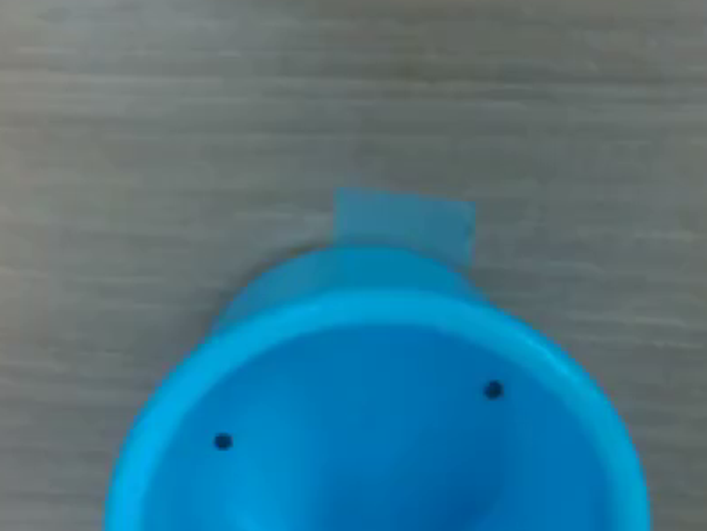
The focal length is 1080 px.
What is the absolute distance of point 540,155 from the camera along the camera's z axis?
0.847ft

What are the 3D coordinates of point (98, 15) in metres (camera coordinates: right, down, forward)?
(-0.058, -0.056, 0.246)

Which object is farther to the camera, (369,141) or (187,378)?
(369,141)

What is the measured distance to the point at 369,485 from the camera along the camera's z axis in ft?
0.881

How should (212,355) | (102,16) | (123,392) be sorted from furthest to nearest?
1. (123,392)
2. (102,16)
3. (212,355)

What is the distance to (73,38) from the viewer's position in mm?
247

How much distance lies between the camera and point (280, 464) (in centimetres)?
26.6

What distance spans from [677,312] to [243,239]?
0.350 feet

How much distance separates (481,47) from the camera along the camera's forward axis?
0.251m

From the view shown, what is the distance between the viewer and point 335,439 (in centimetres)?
26.6

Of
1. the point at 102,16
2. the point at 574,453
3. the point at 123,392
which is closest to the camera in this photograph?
the point at 574,453

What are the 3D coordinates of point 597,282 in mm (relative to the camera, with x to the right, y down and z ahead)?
(59, 4, 266)

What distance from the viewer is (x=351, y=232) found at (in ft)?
0.854

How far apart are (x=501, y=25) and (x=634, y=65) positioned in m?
0.032

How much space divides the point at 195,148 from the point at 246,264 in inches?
1.19

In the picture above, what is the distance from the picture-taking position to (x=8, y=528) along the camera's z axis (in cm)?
27.5

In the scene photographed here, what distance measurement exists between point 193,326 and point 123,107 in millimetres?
55

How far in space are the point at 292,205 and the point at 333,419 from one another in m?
0.053

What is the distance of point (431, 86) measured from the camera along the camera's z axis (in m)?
0.253

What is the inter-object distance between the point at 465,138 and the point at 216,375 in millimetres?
96

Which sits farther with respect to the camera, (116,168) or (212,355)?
(116,168)

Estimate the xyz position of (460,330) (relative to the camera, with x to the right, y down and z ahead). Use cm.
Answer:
(1.9, 1.2, 19.6)

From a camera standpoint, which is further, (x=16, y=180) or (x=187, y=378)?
(x=16, y=180)
